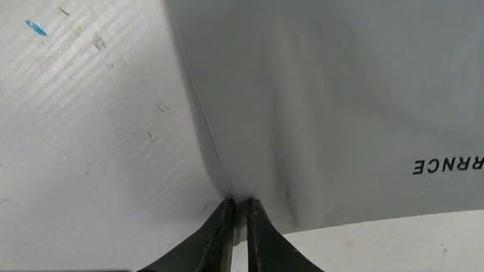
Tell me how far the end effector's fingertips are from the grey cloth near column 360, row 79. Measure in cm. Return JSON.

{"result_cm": 7.3}

